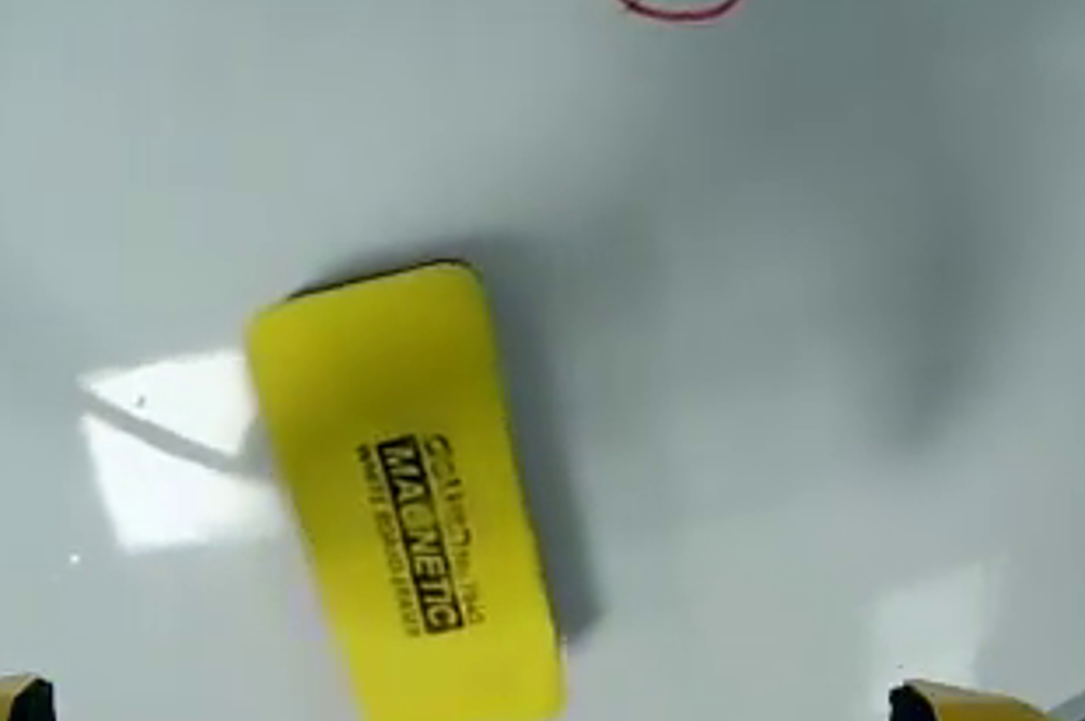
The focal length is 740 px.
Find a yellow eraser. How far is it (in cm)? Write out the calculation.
Location: (372, 369)
Endpoints: (303, 533), (519, 487)
Span in the image = √((519 − 303)² + (533 − 487)²) = 221 px
True span ≈ 4.7 cm
Depth = focal length × true span ÷ span in the image = 740 × 4.7 ÷ 221 = 15.7 cm
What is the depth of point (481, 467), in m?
0.149
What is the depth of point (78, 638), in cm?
18.5
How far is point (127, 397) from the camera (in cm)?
17.3
